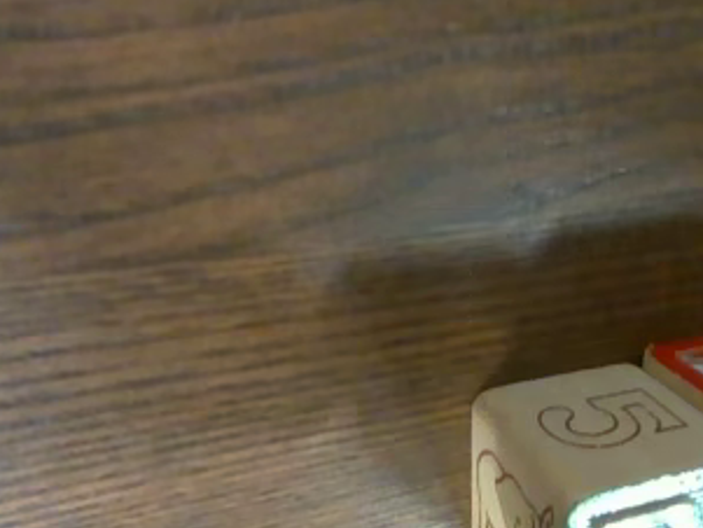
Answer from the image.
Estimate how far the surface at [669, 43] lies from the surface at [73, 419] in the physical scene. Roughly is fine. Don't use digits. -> Four inches.
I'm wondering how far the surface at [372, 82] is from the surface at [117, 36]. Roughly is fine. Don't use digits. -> One inch.
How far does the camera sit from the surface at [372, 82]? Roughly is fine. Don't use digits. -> Four inches.
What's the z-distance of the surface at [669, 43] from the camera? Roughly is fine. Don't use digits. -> Four inches.
